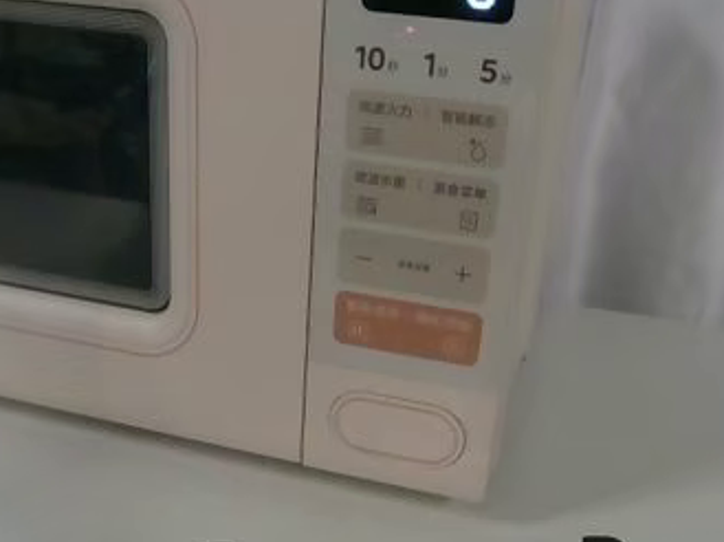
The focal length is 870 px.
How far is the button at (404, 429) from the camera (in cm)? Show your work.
Physical size ≈ 5.6 cm
Edge pixels: (330, 414), (463, 442)
Size in pixels = √((463 - 330)² + (442 - 414)²) = 136 px
Depth = focal length × physical size / size in pixels = 870 × 5.6 / 136 = 35.8 cm
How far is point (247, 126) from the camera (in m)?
0.328
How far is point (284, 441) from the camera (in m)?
0.375
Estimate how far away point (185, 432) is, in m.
0.388
